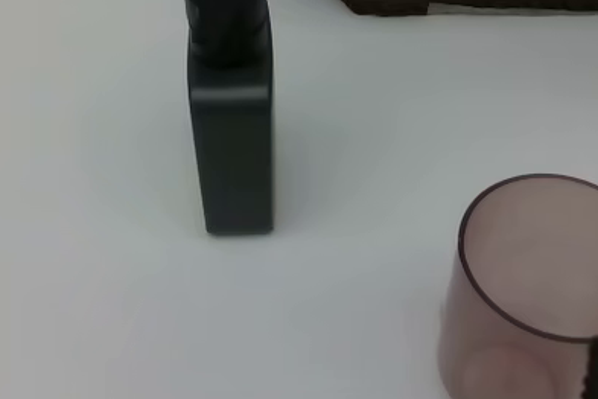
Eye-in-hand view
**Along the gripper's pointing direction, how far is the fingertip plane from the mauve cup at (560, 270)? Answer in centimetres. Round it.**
about 20 centimeters

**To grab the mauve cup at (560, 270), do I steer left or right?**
right

